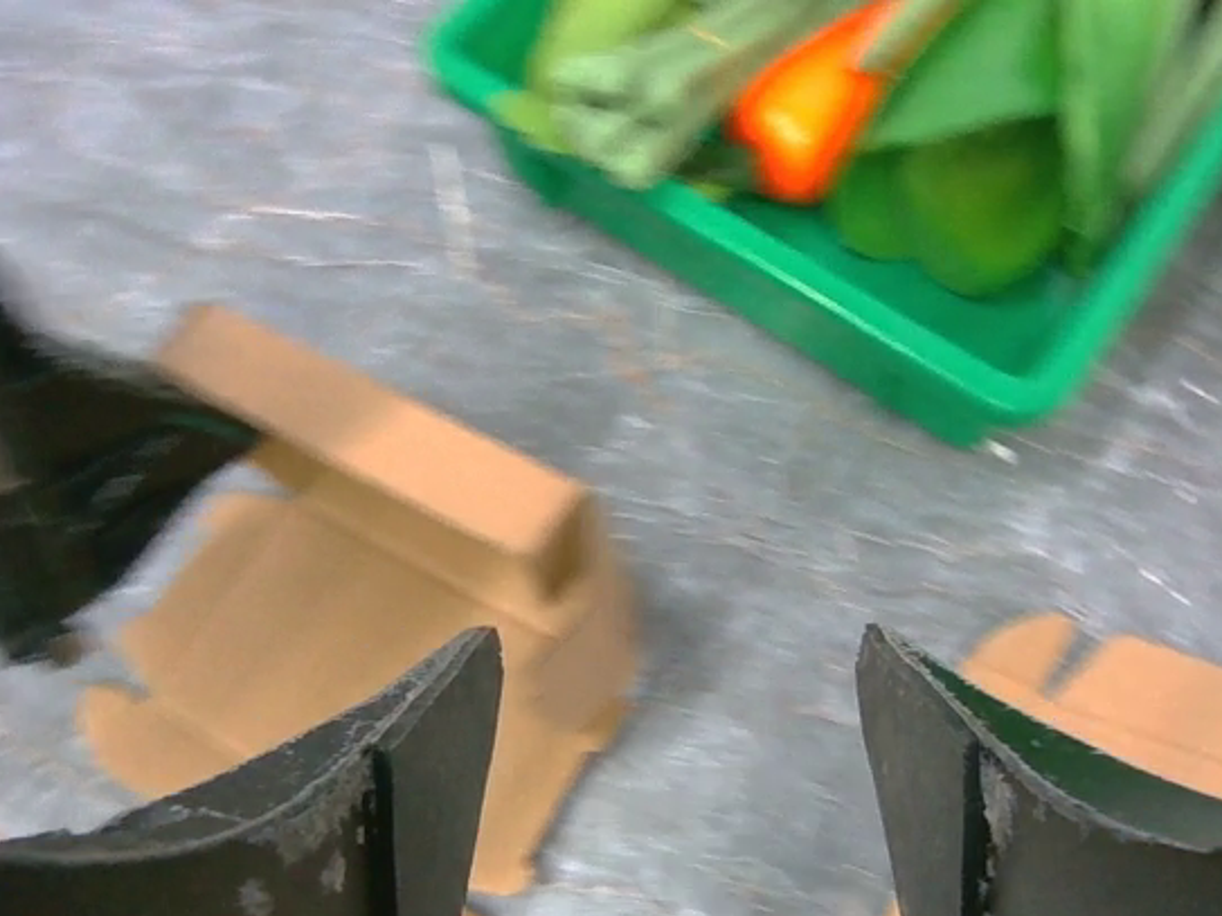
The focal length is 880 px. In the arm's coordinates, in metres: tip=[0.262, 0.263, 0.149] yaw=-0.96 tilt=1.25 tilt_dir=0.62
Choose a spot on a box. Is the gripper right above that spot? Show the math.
Box: pixel (401, 485)
Going straight down, the gripper lands at: (698, 754)
Error right in the picture ≈ -0.069 m
Error up in the picture ≈ 0.055 m
Picture right, in the arm's axes = (cos(yaw), sin(yaw)) = (cos(-0.96), sin(-0.96)) = (0.574, -0.819)
Picture up, in the arm's axes = (-sin(yaw), cos(yaw)) = (0.819, 0.574)
Move = error right · picture right + error up · picture up = -0.069 · (0.574, -0.819) + 0.055 · (0.819, 0.574) = (0.005, 0.088) m
Target = tip + move = (0.262, 0.263) + (0.005, 0.088) = (0.267, 0.351) m
Length of the move = √(0.005² + 0.088²) = 0.088 m
Lined up (within 0.02 m)? 0.088 ≥ 0.02, so no
